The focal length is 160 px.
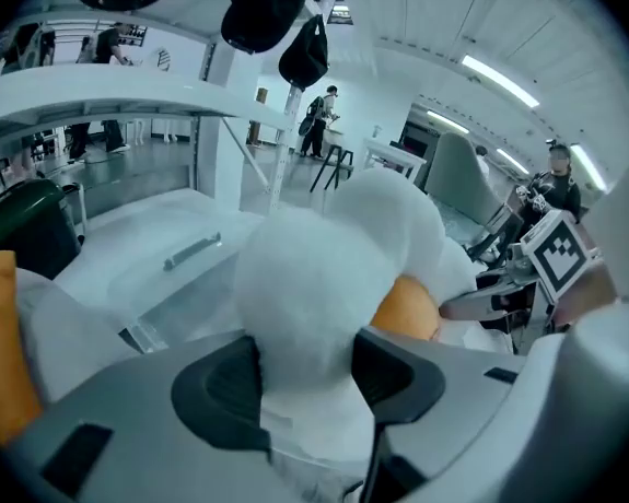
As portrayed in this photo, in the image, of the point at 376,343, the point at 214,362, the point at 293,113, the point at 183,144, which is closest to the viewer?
the point at 214,362

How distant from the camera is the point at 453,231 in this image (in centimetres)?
54.2

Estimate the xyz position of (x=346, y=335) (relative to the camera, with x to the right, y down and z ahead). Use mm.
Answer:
(20, 52, 96)

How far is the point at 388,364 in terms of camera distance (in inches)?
2.79

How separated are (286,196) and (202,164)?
927 millimetres

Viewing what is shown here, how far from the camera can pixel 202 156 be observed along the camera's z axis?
0.725 metres

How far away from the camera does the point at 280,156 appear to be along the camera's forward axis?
54.0cm

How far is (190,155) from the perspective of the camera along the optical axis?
0.696 metres

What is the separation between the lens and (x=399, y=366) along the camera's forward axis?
0.064 metres

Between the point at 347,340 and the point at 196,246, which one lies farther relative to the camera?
the point at 196,246

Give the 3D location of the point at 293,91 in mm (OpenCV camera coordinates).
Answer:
(-64, -529, 409)

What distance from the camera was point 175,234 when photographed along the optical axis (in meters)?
0.459

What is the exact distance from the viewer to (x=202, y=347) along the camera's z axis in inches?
2.83

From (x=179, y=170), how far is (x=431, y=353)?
112.3cm

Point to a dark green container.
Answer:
(23,225)

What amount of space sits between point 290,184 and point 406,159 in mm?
1270

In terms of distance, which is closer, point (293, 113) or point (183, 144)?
point (293, 113)

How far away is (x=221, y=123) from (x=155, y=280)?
2.638 feet
